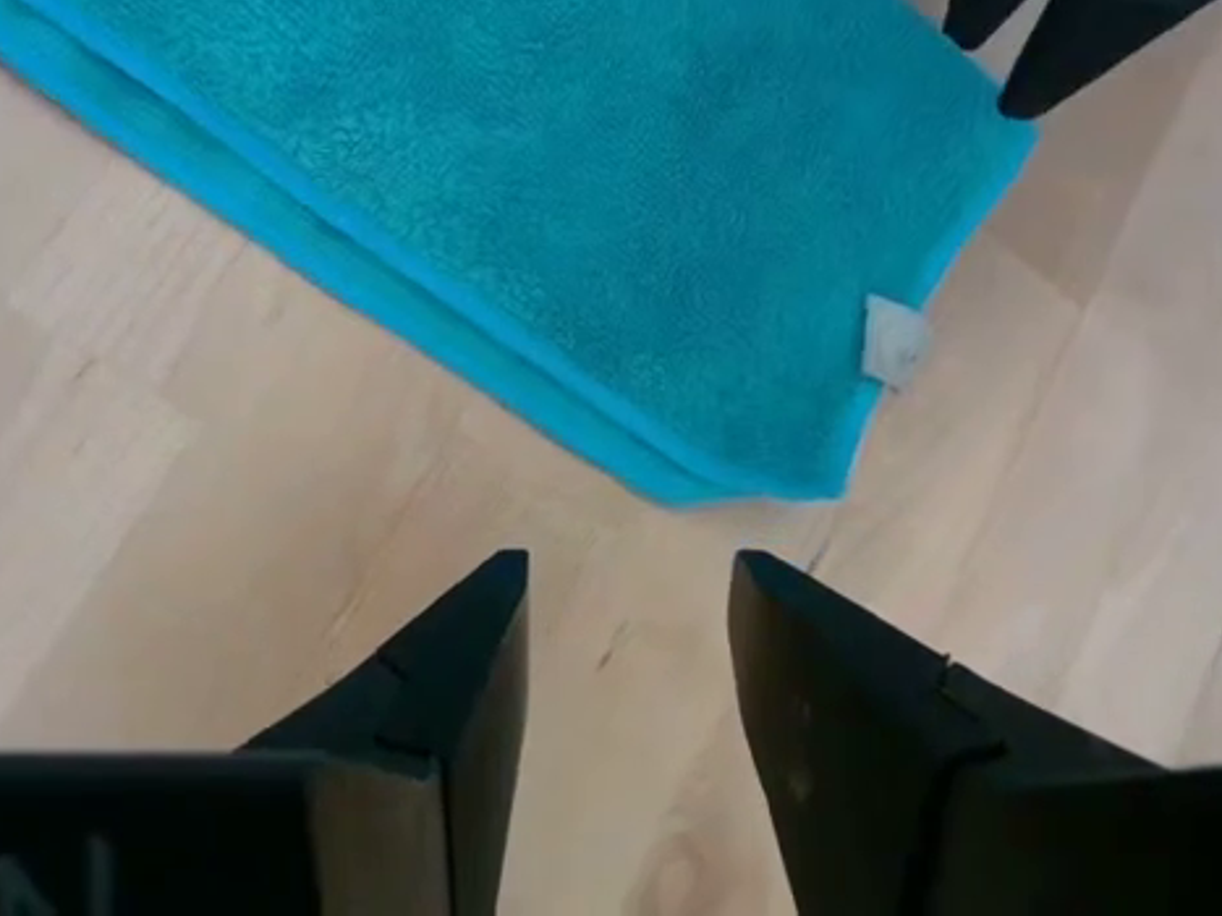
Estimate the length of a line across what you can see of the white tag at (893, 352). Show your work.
True size ≈ 2.3 cm
Endpoints: (892, 385), (897, 302)
Size in pixels = √((897 - 892)² + (385 - 302)²) = 83 px
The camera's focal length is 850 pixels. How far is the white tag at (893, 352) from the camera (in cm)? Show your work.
Distance = focal length · true size / size in pixels = 850 · 2.3 / 83 = 23.6 cm
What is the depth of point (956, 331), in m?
0.239
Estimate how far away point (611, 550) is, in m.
0.207
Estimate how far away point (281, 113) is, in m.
0.188
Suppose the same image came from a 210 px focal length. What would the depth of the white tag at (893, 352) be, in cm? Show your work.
Distance = focal length · true size / size in pixels = 210 · 2.3 / 83 = 5.8 cm
